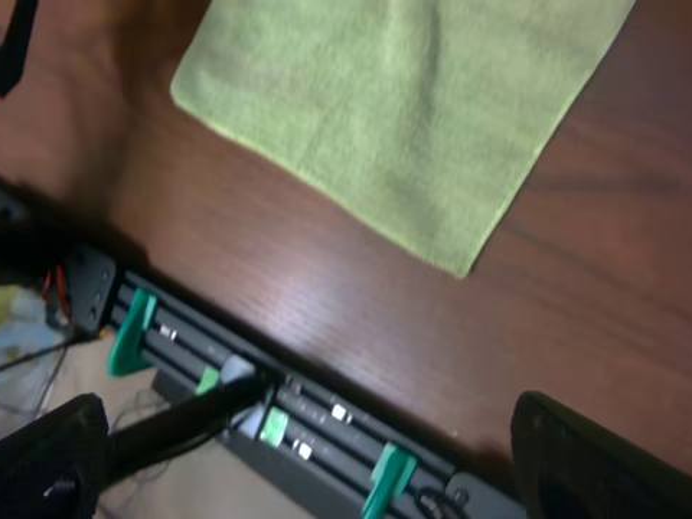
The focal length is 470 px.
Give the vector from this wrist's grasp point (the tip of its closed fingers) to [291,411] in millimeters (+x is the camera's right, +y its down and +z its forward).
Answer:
(-31, 76, 242)

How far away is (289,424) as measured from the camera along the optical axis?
13.29 inches

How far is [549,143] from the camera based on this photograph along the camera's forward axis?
30.2 cm

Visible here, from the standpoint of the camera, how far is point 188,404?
0.27 metres

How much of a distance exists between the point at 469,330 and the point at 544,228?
0.08m

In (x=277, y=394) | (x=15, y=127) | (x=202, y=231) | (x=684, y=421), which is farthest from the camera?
(x=15, y=127)

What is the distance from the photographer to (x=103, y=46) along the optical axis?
0.42 metres

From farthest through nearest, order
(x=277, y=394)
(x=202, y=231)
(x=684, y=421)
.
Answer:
(x=202, y=231)
(x=277, y=394)
(x=684, y=421)

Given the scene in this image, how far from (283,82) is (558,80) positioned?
0.19 metres

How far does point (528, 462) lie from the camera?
91mm

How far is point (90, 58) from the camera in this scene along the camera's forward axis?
428 millimetres

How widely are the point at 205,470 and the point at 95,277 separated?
0.19 m

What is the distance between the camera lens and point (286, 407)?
1.109 feet

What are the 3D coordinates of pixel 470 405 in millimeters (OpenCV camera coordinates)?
(81, 97, 317)

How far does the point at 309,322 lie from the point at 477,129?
0.590 ft

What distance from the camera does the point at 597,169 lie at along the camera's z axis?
0.963 ft

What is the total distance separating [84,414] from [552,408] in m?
0.09

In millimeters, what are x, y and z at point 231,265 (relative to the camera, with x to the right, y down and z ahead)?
(-94, 5, 377)

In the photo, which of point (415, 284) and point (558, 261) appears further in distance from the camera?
point (415, 284)

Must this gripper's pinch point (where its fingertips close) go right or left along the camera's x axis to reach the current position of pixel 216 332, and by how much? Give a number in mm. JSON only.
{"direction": "left", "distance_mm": 92}

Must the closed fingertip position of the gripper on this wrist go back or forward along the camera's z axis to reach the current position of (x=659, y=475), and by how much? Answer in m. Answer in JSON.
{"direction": "back", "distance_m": 0.026}

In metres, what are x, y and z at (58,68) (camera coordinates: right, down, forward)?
(-0.290, -0.193, 0.442)

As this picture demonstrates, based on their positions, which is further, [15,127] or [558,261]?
[15,127]

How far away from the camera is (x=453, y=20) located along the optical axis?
12.58 inches

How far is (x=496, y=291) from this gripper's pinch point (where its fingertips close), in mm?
242
